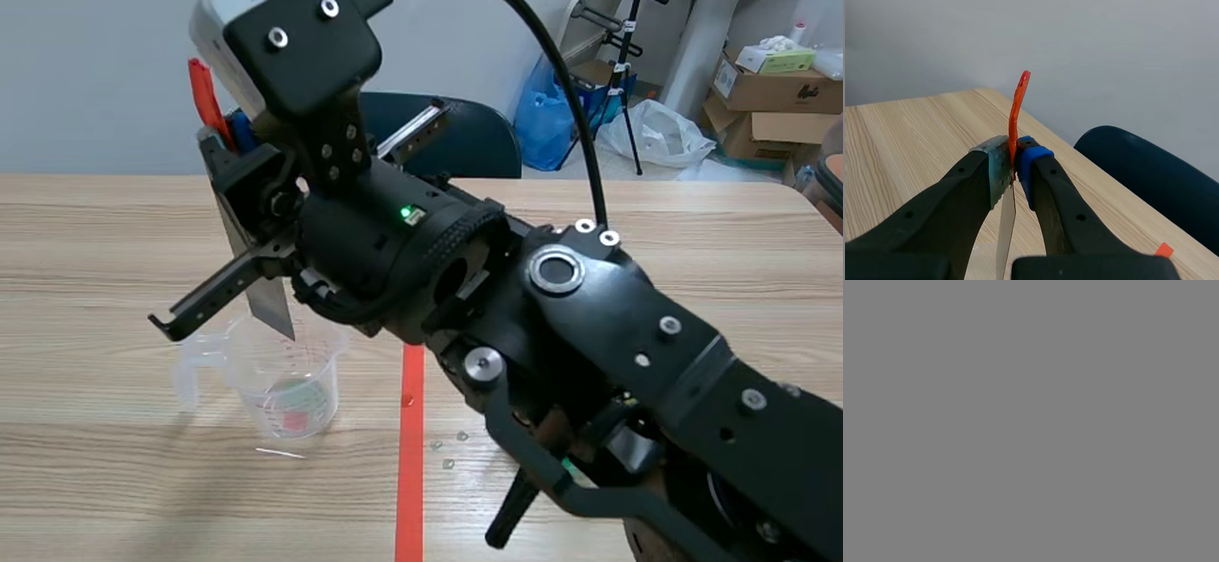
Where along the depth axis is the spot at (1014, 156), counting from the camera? 4.8 inches
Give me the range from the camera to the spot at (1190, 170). 19.3 inches
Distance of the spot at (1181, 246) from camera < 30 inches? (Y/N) Y
